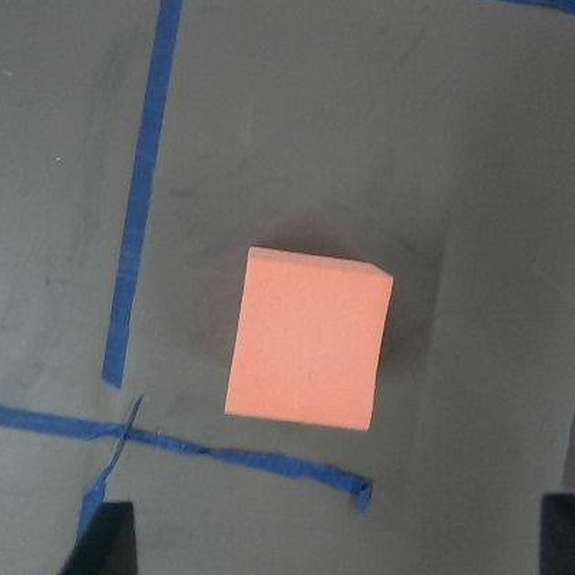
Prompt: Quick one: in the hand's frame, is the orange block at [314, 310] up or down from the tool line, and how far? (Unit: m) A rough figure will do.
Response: up: 0.03 metres

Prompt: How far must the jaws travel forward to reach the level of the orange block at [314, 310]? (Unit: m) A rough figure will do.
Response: about 0.11 metres

